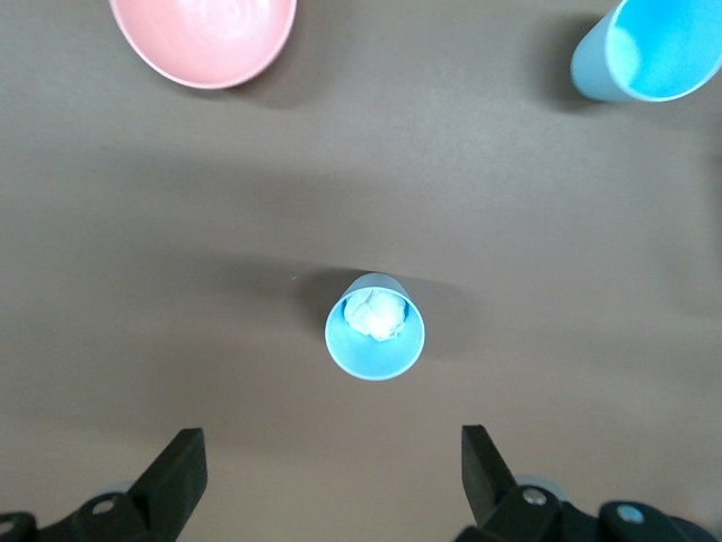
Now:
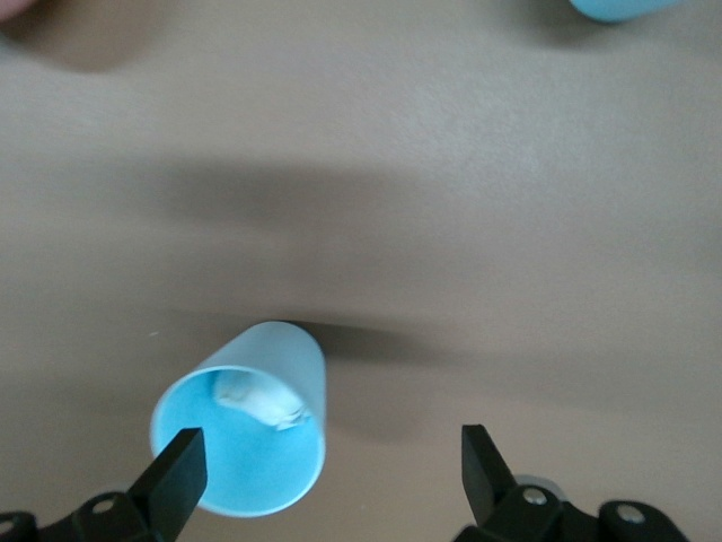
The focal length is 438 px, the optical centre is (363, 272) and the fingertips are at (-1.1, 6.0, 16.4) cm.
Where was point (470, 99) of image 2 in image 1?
[513, 140]
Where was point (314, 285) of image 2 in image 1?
[403, 250]
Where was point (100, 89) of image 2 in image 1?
[286, 121]
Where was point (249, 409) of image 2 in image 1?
[363, 329]
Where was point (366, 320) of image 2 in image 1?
[435, 275]
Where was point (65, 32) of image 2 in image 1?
[271, 85]
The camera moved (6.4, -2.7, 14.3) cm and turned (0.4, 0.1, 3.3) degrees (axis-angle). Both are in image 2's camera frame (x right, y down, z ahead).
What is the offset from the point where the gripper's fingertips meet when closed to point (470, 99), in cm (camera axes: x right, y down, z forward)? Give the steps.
Match in image 1: (513, 140)
Lens distortion: small
With the camera's turn undone = (513, 140) rotated by (-0.4, -0.1, -3.3) degrees = (504, 135)
Parallax in y = 135 - 99 = 36 px
Pixels from centre = 135 - 272 = -137 px
Depth = (focal length * move down - pixels from centre * move ahead) / parallax = (438 * (-2.7) - (-137) * 14.3) / 36 = (-1182.6 - (-1959.1)) / 36 = 776.5 / 36 = 21.6 cm
Right of the camera = (x - centre x) * depth / focal length = (470 - 363) * 21.6 / 438 = 5.3 cm
Down from the camera = (y - centre y) * depth / focal length = (99 - 272) * 21.6 / 438 = -8.5 cm
Offset = (right, down, depth) - fingertips = (5.3, -8.5, 21.6) - (-1.1, 6.0, 16.4) = (6.4, -14.5, 5.2) cm
If I closed now, would that point be between the fingertips? no
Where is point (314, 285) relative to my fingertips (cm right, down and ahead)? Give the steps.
Match in image 1: (403, 250)
Lens distortion: small
With the camera's turn undone = (403, 250) rotated by (-0.4, -0.1, -3.3) degrees = (401, 251)
Parallax in x = 401 - 314 = 87 px
Pixels from centre = 401 - 363 = 38 px
Depth = (focal length * move right - pixels from centre * move ahead) / parallax = (438 * 6.4 - 38 * 14.3) / 87 = (2803.2 - 543.4) / 87 = 2259.8 / 87 = 26.0 cm
Right of the camera = (x - centre x) * depth / focal length = (314 - 363) * 26.0 / 438 = -2.9 cm
Down from the camera = (y - centre y) * depth / focal length = (285 - 272) * 26.0 / 438 = 0.8 cm
Offset = (right, down, depth) - fingertips = (-2.9, 0.8, 26.0) - (-1.1, 6.0, 16.4) = (-1.8, -5.2, 9.6) cm
If I closed now, would that point be between the fingertips? no
